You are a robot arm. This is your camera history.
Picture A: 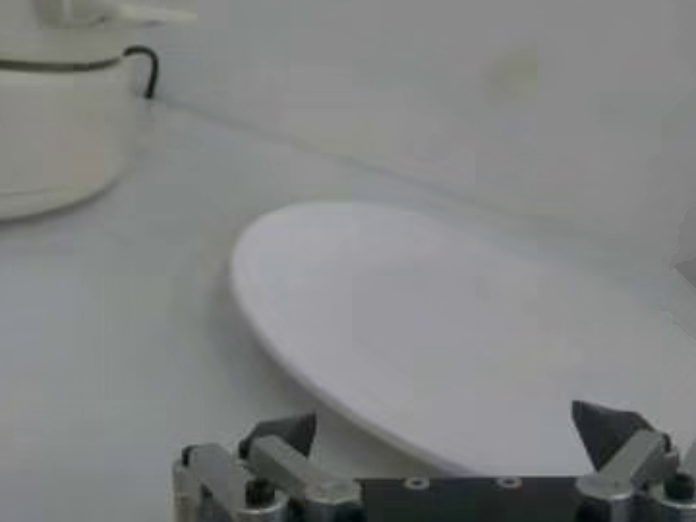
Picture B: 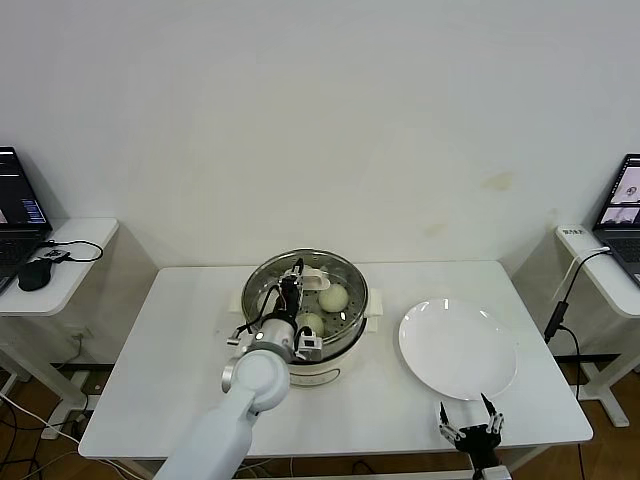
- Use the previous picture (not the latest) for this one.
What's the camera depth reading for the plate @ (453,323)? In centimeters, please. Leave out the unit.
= 39.8
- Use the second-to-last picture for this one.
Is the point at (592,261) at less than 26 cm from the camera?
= no
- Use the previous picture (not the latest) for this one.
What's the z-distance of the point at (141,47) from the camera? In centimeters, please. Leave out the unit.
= 68.1
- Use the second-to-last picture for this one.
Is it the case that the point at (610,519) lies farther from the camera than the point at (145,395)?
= no
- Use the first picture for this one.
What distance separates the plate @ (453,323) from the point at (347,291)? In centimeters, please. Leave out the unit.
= 7.0
